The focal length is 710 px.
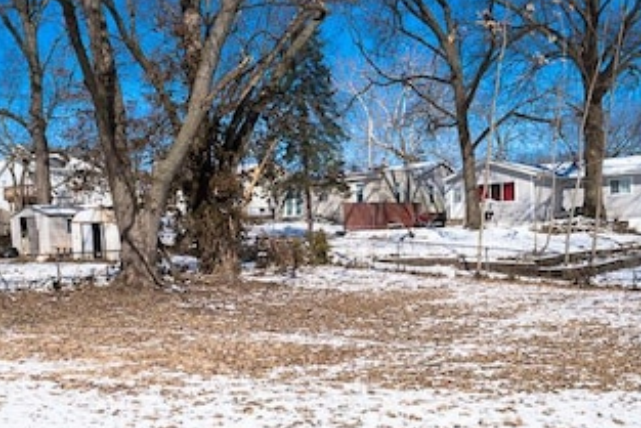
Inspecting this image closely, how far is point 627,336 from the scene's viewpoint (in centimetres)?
1057

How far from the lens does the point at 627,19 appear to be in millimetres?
32175

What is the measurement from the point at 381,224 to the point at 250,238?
21697 millimetres

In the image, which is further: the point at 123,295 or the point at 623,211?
the point at 623,211

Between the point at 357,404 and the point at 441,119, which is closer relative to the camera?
the point at 357,404

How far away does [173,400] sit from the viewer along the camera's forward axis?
6.73 meters

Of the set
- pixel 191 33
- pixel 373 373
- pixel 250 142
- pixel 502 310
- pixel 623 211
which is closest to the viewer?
pixel 373 373

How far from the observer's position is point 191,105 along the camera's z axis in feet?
51.0

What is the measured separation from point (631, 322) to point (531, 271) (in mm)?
9054

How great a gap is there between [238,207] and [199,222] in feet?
3.80

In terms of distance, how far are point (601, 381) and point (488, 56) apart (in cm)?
3078

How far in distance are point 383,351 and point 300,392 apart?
2648mm

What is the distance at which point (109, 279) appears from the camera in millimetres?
17895

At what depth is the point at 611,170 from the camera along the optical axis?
4577 centimetres

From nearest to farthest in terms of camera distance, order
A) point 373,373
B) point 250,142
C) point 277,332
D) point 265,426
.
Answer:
point 265,426
point 373,373
point 277,332
point 250,142

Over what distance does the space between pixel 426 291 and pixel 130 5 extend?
11.8 m

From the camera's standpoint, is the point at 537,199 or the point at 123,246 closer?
the point at 123,246

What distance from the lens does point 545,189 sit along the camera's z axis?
149ft

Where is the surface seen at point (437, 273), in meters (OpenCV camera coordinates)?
(3.41, 1.78, 20.91)

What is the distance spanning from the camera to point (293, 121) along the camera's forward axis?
23.0m

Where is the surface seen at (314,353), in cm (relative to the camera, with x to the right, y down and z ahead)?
(-9, 186, 926)

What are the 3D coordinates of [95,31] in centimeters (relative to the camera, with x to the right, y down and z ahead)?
(-480, -384, 1510)

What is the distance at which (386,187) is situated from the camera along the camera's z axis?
5207 centimetres
